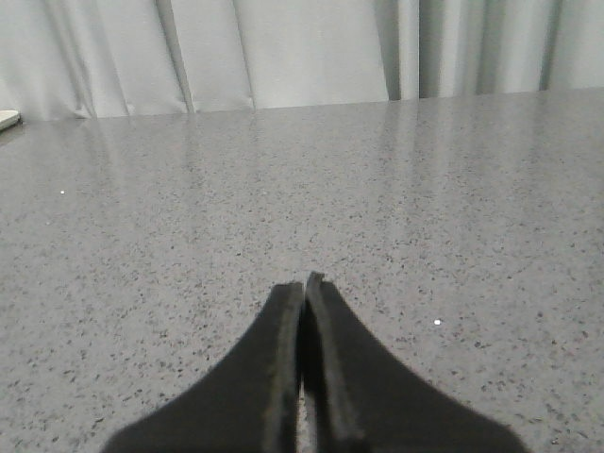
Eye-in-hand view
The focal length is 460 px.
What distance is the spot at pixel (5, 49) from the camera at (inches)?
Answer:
25.0 inches
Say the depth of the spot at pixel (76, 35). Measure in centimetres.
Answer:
63.6 centimetres
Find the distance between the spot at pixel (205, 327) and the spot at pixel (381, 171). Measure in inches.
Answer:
9.4 inches
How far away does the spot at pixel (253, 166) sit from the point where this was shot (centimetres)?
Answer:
45.0 centimetres
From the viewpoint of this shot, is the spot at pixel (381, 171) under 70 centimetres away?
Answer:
yes
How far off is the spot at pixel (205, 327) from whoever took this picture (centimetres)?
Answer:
23.5 centimetres
